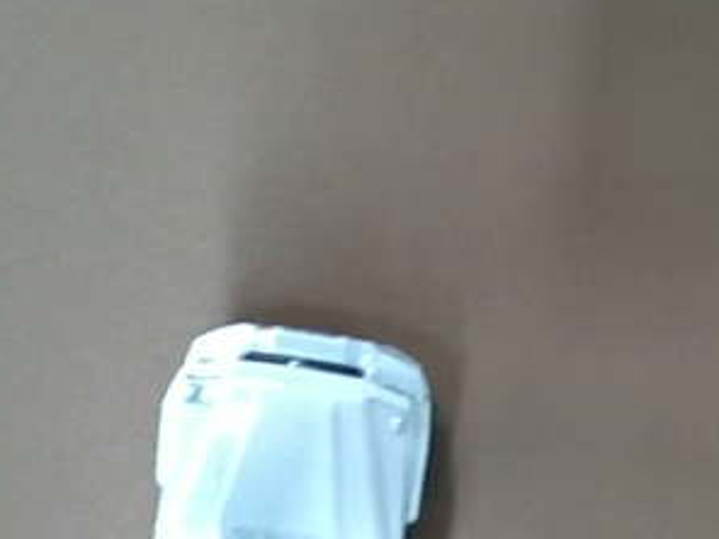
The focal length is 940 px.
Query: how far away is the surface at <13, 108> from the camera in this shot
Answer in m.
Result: 0.206 m
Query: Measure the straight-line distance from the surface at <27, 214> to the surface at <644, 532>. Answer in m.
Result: 0.151 m
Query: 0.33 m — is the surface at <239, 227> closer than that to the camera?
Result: yep
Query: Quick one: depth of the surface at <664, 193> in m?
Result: 0.191 m
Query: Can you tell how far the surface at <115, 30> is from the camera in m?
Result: 0.200 m
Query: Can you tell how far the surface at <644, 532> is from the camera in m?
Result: 0.204 m
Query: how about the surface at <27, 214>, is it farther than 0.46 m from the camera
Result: nope
